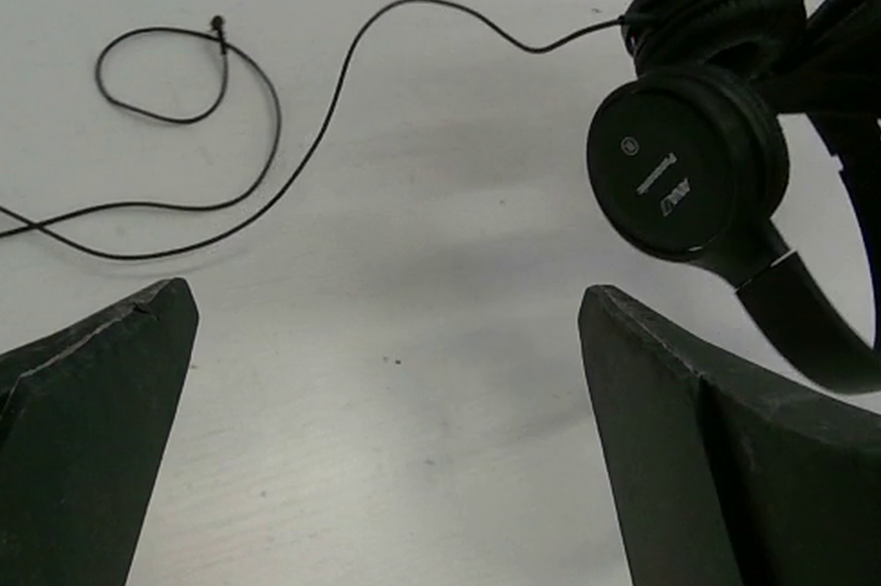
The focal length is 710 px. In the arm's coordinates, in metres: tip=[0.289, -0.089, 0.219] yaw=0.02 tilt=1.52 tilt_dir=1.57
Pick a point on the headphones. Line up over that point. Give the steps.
Headphones: pixel (688, 166)
Going straight down, the gripper lands at: (264, 522)
Gap right in the image ≈ 0.113 m
Gap up in the image ≈ 0.084 m
Image right, in the arm's axes = (cos(yaw), sin(yaw)) = (cos(0.02), sin(0.02)) = (1.000, 0.020)
Image up, in the arm's axes = (-sin(yaw), cos(yaw)) = (-0.020, 1.000)
Move = gap right · image right + gap up · image up = 0.113 · (1.000, 0.020) + 0.084 · (-0.020, 1.000) = (0.111, 0.086) m
New position = tip + move = (0.289, -0.089) + (0.111, 0.086) = (0.400, -0.003) m
Distance to move = √(0.111² + 0.086²) = 0.140 m
Already lined up (within 0.02 m)? 0.140 ≥ 0.02, so no
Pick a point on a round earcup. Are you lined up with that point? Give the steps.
Round earcup: pixel (724, 9)
Going straight down, the gripper lands at: (264, 522)
Gap right in the image ≈ 0.134 m
Gap up in the image ≈ 0.153 m
Image right, in the arm's axes = (cos(yaw), sin(yaw)) = (cos(0.02), sin(0.02)) = (1.000, 0.020)
Image up, in the arm's axes = (-sin(yaw), cos(yaw)) = (-0.020, 1.000)
Move = gap right · image right + gap up · image up = 0.134 · (1.000, 0.020) + 0.153 · (-0.020, 1.000) = (0.131, 0.156) m
New position = tip + move = (0.289, -0.089) + (0.131, 0.156) = (0.420, 0.067) m
Distance to move = √(0.131² + 0.156²) = 0.204 m
Lined up (within 0.02 m)? 0.204 ≥ 0.02, so no
